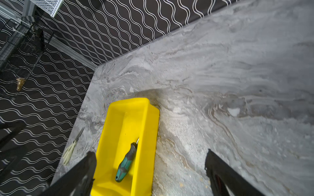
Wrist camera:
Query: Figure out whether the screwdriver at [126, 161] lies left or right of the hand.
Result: left
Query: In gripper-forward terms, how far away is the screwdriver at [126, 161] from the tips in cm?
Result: 13.9
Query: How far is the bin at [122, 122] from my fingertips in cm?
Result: 34.3
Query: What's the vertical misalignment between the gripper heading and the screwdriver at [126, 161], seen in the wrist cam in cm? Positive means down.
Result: 21.0
